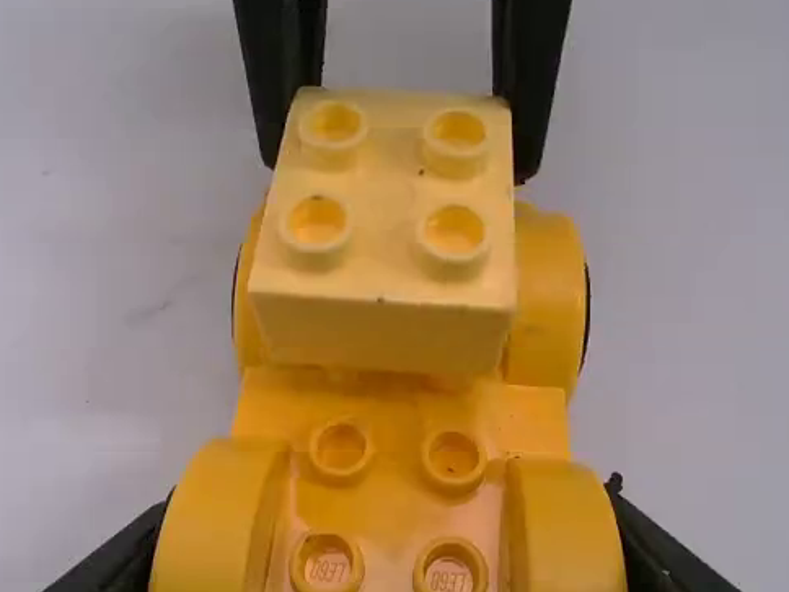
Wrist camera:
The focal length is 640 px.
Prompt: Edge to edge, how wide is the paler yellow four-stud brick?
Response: 3.2 centimeters

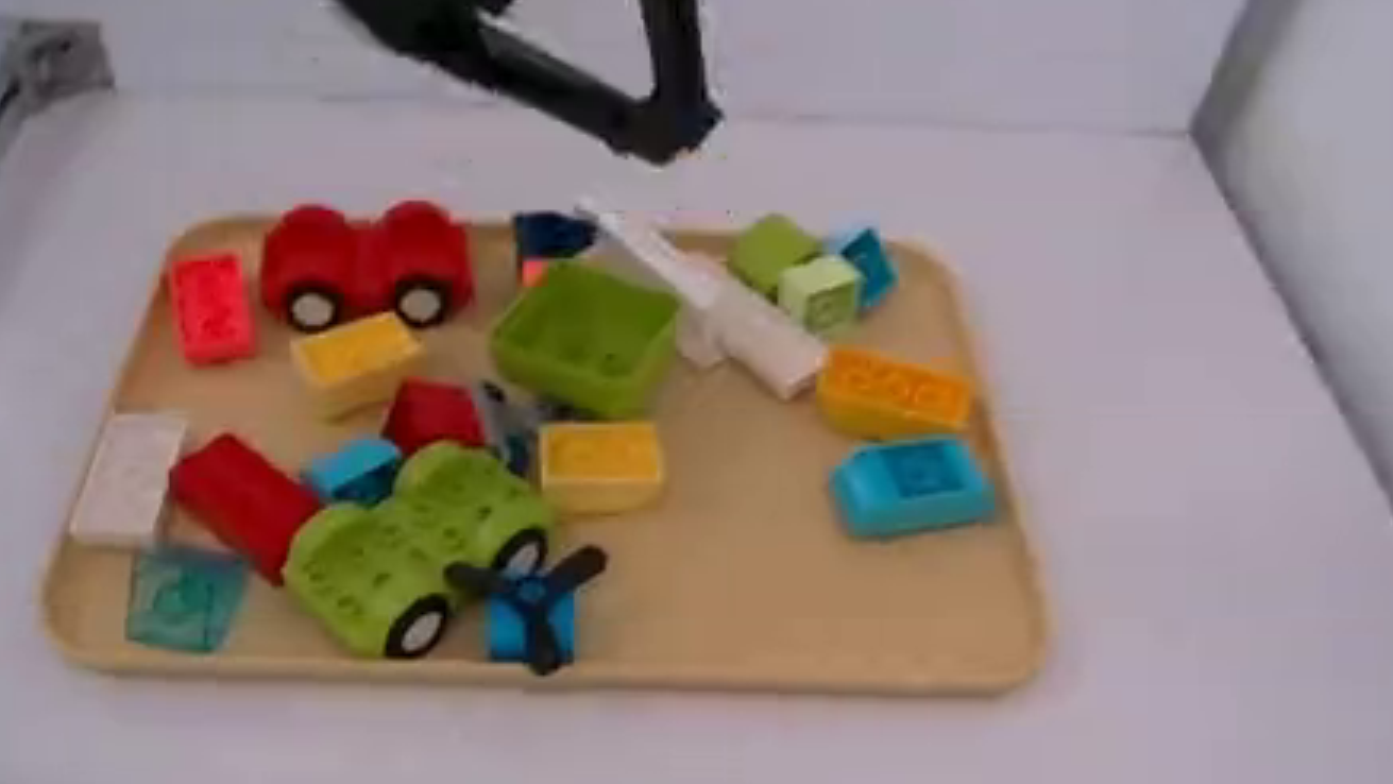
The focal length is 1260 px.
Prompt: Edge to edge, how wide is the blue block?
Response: 4.0 centimeters

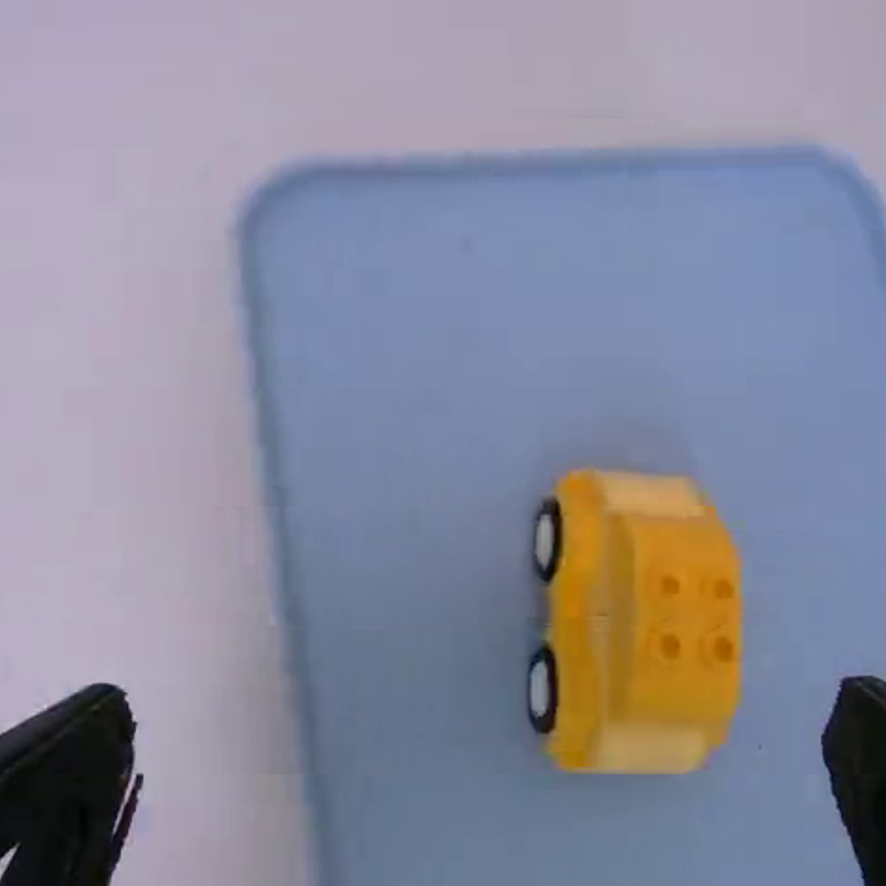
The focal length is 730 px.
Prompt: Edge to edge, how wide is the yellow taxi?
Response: 6.0 centimeters

